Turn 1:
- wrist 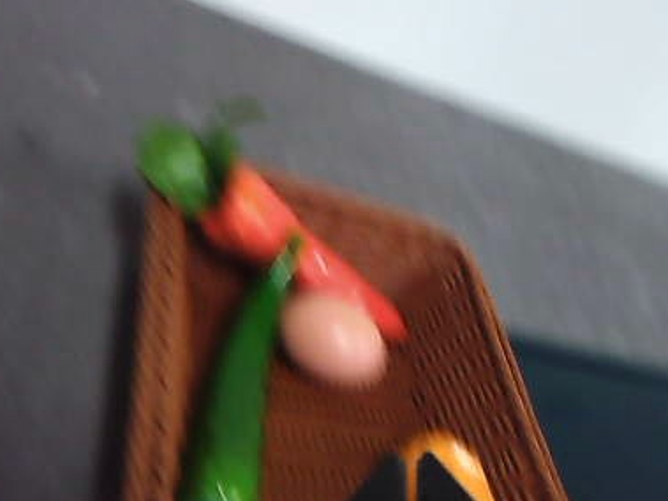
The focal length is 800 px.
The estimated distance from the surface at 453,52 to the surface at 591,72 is 16 centimeters.
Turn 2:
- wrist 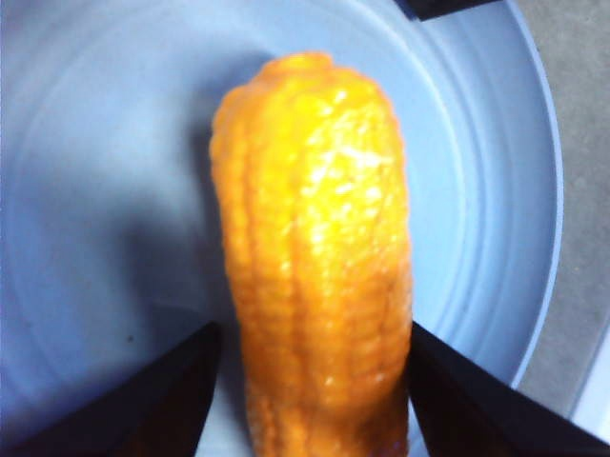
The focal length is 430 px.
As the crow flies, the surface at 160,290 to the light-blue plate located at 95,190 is 3 centimeters.
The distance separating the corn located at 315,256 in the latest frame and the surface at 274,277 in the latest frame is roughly 1 centimeter.
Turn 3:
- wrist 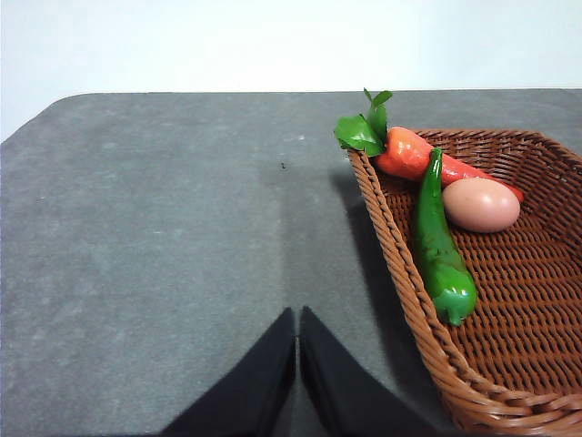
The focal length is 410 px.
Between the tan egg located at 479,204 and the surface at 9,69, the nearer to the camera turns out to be the tan egg located at 479,204.
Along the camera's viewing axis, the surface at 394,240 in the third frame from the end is 48 centimeters out.
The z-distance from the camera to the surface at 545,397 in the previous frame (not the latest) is 28 centimeters.
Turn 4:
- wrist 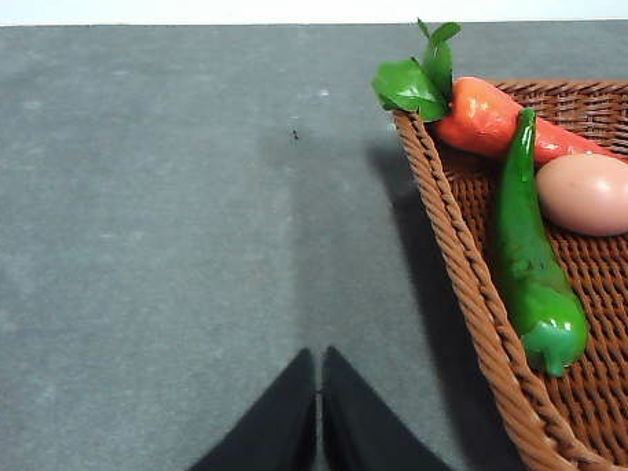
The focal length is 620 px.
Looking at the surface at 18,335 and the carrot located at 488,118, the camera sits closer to the surface at 18,335.
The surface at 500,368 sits 20 centimeters from the camera.
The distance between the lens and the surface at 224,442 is 9 centimeters.
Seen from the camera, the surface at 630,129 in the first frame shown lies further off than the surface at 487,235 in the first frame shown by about 27 centimeters.
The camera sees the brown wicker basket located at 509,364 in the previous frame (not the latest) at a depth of 24 centimeters.
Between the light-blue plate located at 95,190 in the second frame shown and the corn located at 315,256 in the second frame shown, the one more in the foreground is the corn.
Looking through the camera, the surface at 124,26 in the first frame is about 63 centimeters away.
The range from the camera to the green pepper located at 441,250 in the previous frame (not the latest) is 28 centimeters.
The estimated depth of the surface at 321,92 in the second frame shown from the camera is 9 centimeters.
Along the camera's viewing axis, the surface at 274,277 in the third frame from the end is 9 centimeters out.
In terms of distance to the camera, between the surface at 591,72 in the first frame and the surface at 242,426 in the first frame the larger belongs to the surface at 591,72 in the first frame.
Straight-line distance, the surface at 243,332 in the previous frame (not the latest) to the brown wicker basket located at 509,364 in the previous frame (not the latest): 16 centimeters.
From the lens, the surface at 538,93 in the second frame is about 20 centimeters away.
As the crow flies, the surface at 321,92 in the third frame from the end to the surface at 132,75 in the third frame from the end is 6 centimeters.
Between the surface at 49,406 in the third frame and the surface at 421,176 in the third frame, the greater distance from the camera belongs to the surface at 421,176 in the third frame.
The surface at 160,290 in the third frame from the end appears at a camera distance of 13 centimeters.
